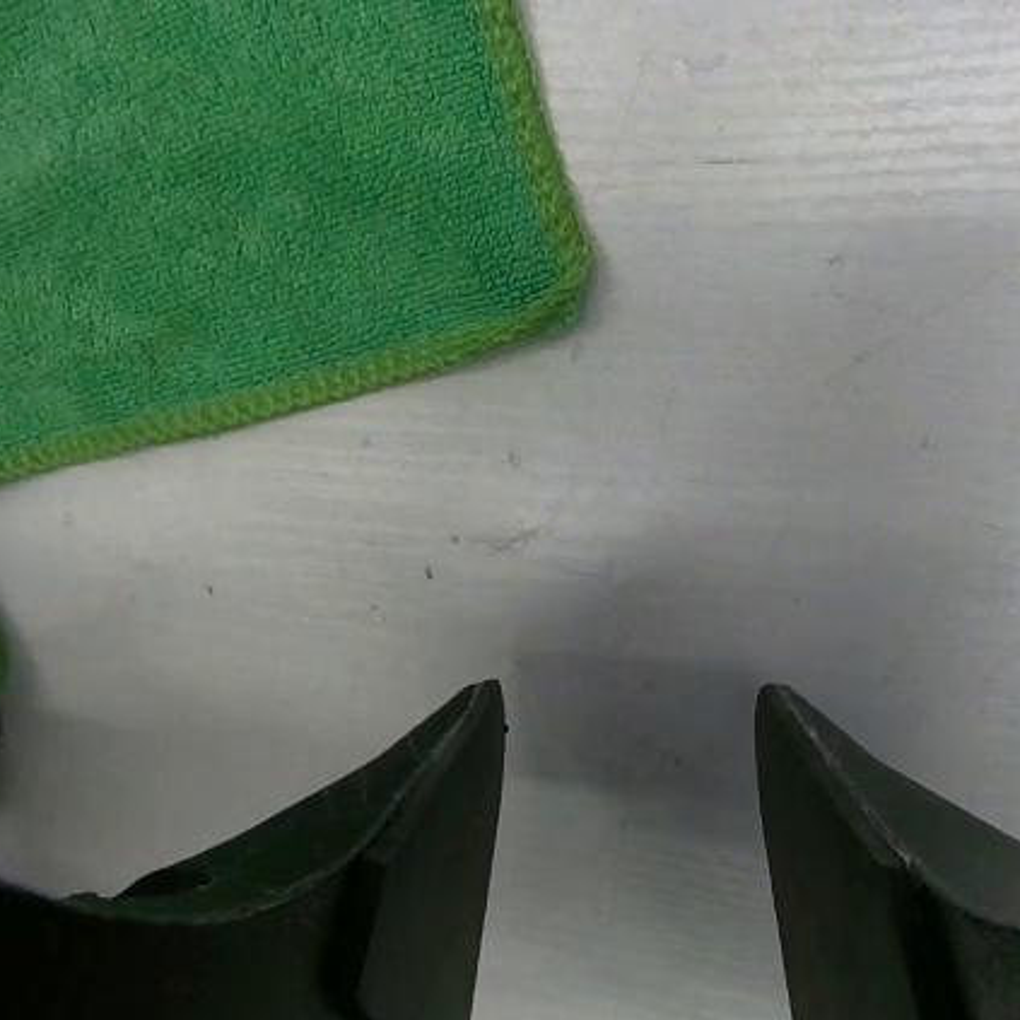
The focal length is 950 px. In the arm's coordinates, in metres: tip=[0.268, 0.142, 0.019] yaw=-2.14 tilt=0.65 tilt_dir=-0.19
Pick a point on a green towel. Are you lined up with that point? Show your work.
Green towel: at (143, 223)
Spot straight below the gripper: (644, 685)
Offset right in the image ≈ -0.083 m
Offset up in the image ≈ 0.075 m
Image right, in the arm's axes = (cos(yaw), sin(yaw)) = (cos(-2.14), sin(-2.14)) = (-0.539, -0.842)
Image up, in the arm's axes = (-sin(yaw), cos(yaw)) = (0.842, -0.539)
Move = offset right · image right + offset up · image up = -0.083 · (-0.539, -0.842) + 0.075 · (0.842, -0.539) = (0.108, 0.029) m
Goal = tip + move = (0.268, 0.142) + (0.108, 0.029) = (0.376, 0.171) m
Length of the move = √(0.108² + 0.029²) = 0.112 m
Lined up (within 0.02 m)? 0.112 ≥ 0.02, so no
